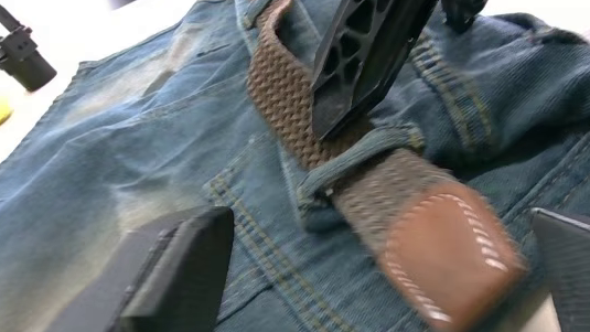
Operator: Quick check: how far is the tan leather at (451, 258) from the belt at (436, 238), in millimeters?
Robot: 8
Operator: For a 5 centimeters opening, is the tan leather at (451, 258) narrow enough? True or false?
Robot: true
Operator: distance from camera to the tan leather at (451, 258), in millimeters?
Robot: 118
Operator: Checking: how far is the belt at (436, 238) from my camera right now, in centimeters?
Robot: 12.3
